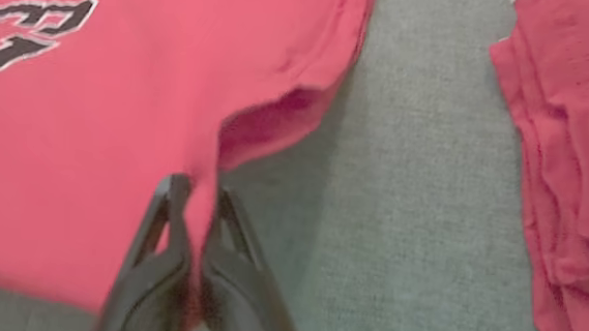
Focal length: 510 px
From the camera's point of view, is pixel x=87, y=155 or pixel x=412, y=34 farther away? Format: JSON
Answer:
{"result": "pixel x=412, y=34"}
Please tell me the depth of pixel x=102, y=119 as seen from the camera. Measure in cm. Format: JSON
Answer:
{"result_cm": 21.0}
Please report the distance between the lens and pixel x=566, y=206. Measure in cm. Format: JSON
Answer:
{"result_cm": 19.1}
From where this photo was taken, how far away is pixel x=431, y=191? Measure in cm. Format: JSON
Answer:
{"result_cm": 21.2}
So how far away from us is pixel x=458, y=231 in this picture? Measure in cm. Format: JSON
Answer:
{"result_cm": 20.3}
Give me the depth of pixel x=141, y=177. Measure in cm. Format: JSON
Answer:
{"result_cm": 18.9}
How far is pixel x=412, y=34 from pixel x=102, y=119? Measure in cm. Format: JSON
Answer:
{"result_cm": 15.3}
